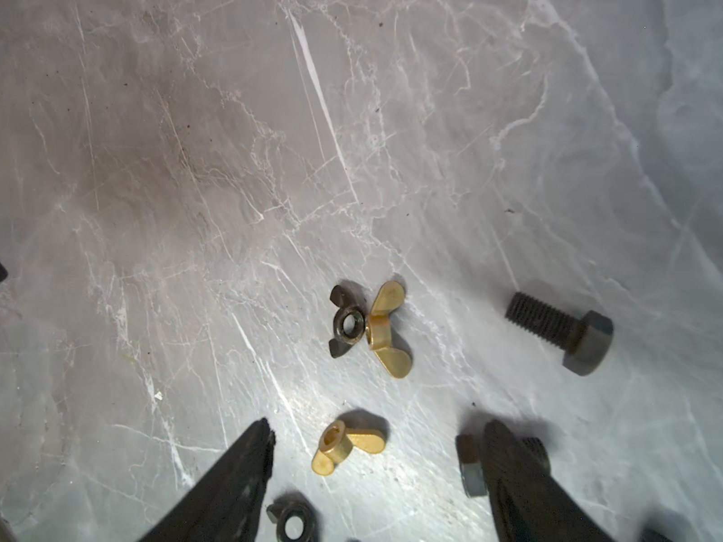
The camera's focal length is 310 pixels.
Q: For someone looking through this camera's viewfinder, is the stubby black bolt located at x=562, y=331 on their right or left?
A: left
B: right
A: B: right
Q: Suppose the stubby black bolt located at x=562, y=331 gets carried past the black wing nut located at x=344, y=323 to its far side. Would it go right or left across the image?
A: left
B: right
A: A: left
